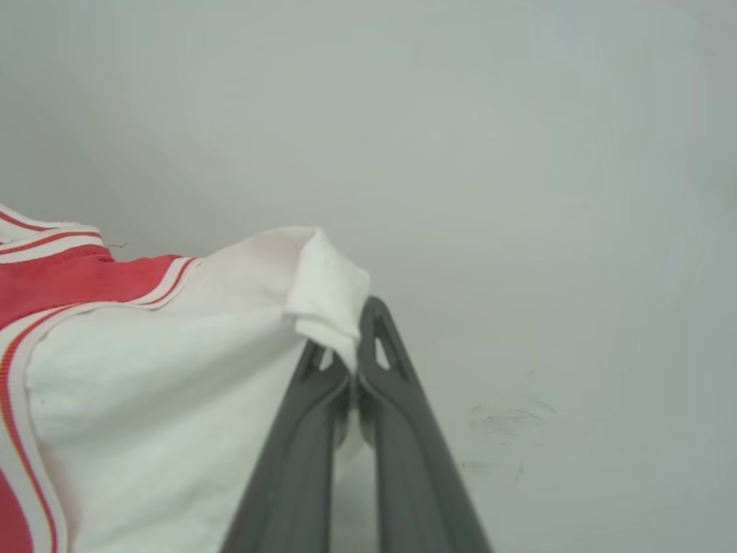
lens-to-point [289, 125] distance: 367 mm
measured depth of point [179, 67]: 360 mm
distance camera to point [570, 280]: 388 mm
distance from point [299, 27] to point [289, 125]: 72 mm
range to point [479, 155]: 358 mm
